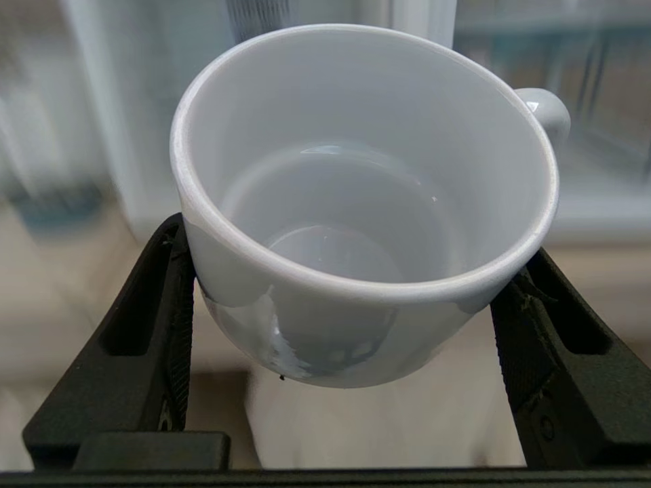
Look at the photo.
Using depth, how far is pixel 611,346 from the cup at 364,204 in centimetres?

~7.6 cm

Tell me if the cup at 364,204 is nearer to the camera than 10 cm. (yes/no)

No

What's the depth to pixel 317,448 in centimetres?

It's about 75.7 cm away.

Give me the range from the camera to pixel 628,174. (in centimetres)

Looks like 55.4 cm.

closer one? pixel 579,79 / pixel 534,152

Pixel 534,152 is nearer.

